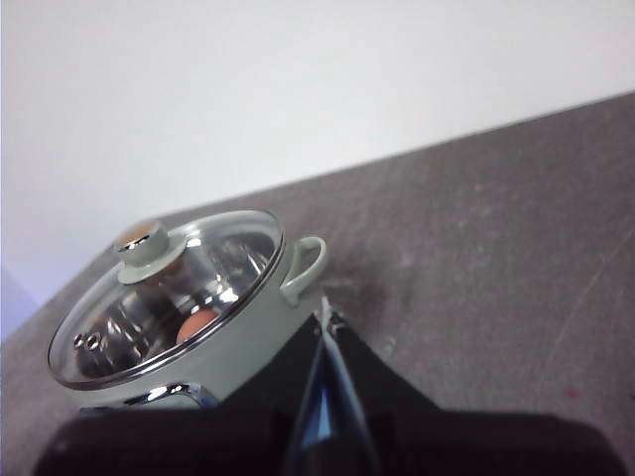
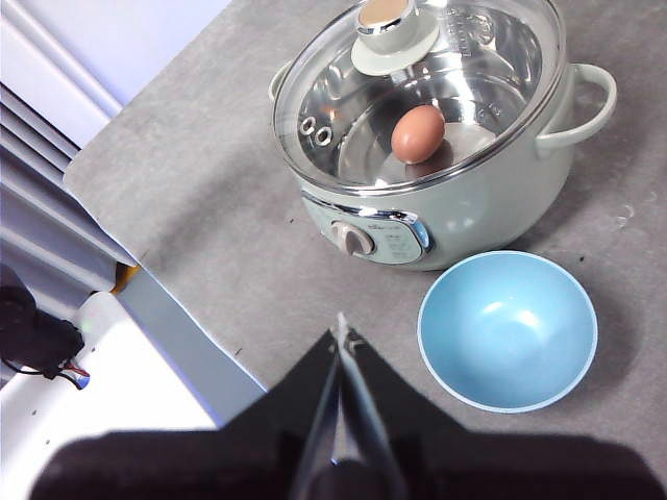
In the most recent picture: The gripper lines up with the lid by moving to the right.
